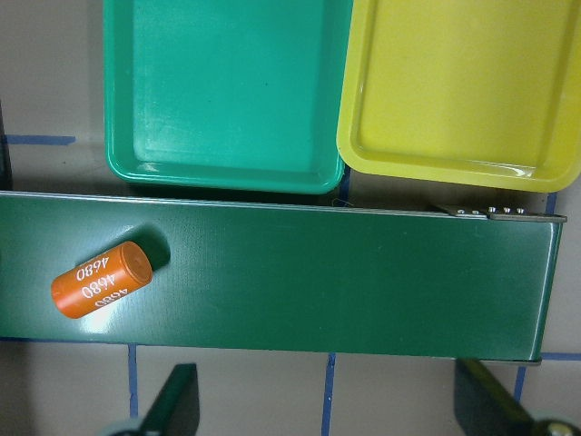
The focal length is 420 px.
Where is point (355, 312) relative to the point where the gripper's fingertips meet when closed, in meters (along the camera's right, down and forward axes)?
(0.052, 0.038, 0.268)

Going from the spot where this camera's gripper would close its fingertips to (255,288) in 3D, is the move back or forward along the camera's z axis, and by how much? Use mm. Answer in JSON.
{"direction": "forward", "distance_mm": 263}

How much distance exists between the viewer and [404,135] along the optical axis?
1.514 ft

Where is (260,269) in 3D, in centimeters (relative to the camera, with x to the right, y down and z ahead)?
(-3.1, 5.1, 41.9)

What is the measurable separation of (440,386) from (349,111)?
0.35 metres

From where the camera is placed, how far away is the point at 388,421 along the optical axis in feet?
1.75

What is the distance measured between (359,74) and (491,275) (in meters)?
0.24

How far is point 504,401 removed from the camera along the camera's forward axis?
0.11 m

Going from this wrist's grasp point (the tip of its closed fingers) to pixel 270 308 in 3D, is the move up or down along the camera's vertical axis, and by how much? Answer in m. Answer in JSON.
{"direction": "down", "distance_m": 0.034}

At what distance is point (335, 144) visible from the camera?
0.44 meters

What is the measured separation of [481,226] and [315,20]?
268mm

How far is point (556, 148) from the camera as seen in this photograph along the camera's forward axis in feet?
1.49

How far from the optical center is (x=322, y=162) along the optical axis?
18.30 inches

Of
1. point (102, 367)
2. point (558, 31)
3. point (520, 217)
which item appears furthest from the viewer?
point (102, 367)

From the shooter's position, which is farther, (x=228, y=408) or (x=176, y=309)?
(x=228, y=408)

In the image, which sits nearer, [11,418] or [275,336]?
[275,336]

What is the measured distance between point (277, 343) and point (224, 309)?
6.5 centimetres

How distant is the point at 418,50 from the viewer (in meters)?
0.44

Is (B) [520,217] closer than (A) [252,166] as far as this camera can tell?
Yes

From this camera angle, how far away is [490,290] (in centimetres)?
42.6

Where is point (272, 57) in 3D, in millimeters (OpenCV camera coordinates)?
(-21, -169, 445)

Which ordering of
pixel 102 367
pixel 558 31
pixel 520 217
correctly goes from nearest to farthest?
1. pixel 520 217
2. pixel 558 31
3. pixel 102 367

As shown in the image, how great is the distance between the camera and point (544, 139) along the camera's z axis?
46.1cm

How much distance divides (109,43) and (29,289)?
10.22 inches

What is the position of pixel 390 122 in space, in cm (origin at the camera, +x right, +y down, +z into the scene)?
(10.7, -10.4, 45.8)

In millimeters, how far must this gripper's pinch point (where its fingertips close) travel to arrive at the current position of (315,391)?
398

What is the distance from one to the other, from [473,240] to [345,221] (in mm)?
128
